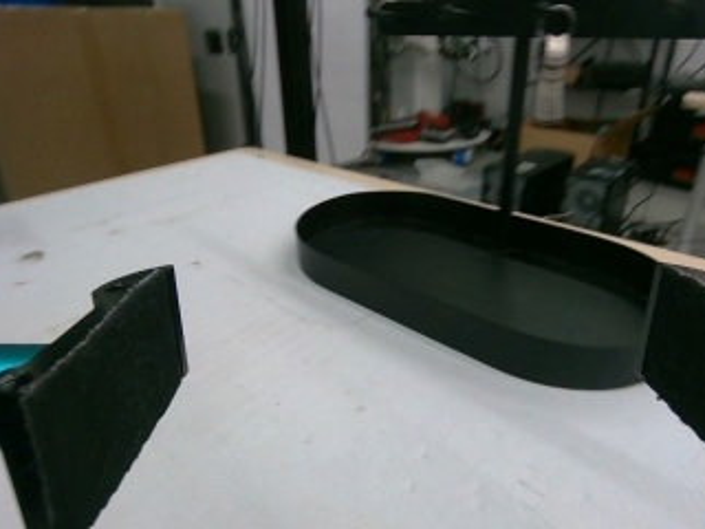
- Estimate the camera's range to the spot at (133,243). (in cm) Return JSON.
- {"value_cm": 45.2}
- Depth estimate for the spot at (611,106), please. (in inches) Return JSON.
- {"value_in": 106.5}
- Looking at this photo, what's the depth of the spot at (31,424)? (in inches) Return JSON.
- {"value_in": 2.0}
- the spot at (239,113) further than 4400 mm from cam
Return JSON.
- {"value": false}
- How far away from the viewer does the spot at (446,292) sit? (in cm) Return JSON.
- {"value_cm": 35.5}
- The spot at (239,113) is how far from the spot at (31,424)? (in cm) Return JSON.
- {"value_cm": 246.1}
